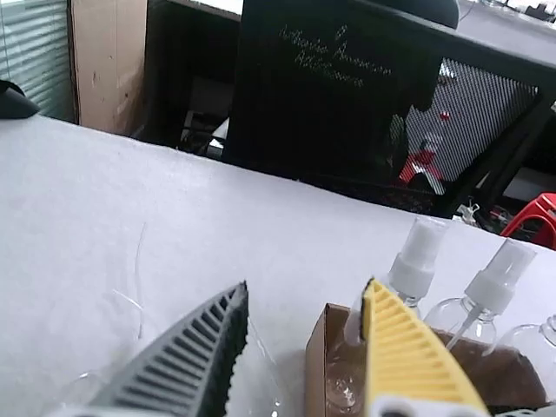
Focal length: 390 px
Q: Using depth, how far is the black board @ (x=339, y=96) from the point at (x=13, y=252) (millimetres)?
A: 563 millimeters
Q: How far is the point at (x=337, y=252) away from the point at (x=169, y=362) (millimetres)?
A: 422 millimeters
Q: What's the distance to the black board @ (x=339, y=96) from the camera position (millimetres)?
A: 726 millimeters
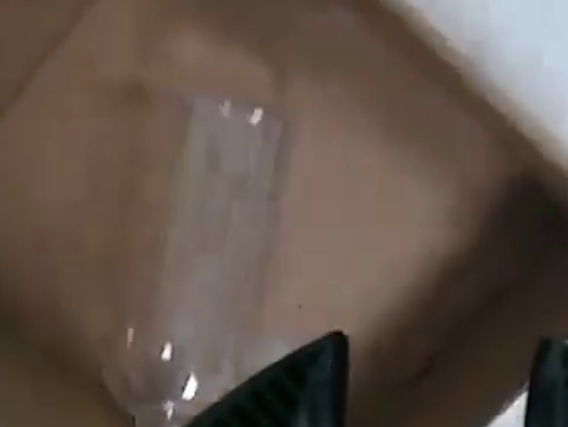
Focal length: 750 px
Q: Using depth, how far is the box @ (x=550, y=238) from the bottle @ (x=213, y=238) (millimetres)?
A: 108 millimeters
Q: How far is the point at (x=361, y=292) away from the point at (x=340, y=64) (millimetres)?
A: 72 millimeters
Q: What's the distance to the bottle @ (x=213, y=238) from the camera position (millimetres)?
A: 244 millimeters
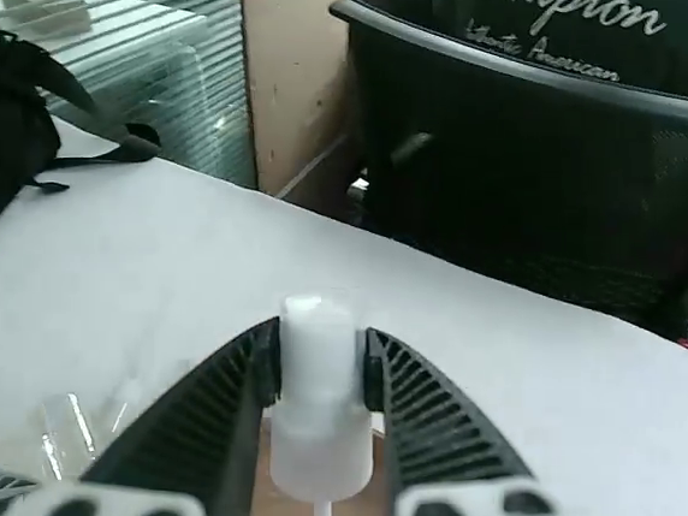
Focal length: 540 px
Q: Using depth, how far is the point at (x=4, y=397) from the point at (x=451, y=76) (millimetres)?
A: 532 millimeters
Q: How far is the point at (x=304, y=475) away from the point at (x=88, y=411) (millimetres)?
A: 344 millimeters
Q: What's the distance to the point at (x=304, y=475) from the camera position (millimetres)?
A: 148 millimeters
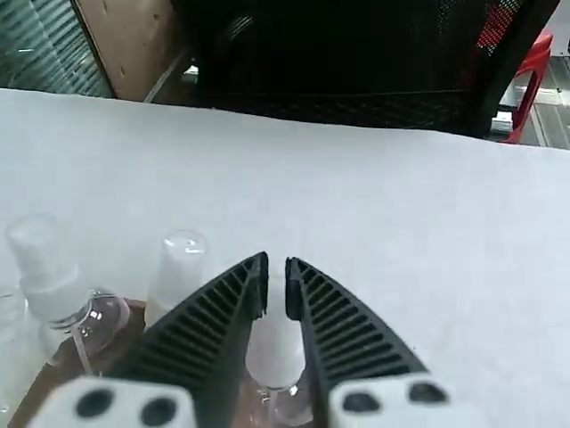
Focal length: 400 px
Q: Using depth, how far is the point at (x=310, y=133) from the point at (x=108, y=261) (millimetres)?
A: 241 millimeters
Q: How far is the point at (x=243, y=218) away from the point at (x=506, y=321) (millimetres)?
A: 221 millimeters
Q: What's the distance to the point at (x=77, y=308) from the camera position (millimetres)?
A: 197 millimeters
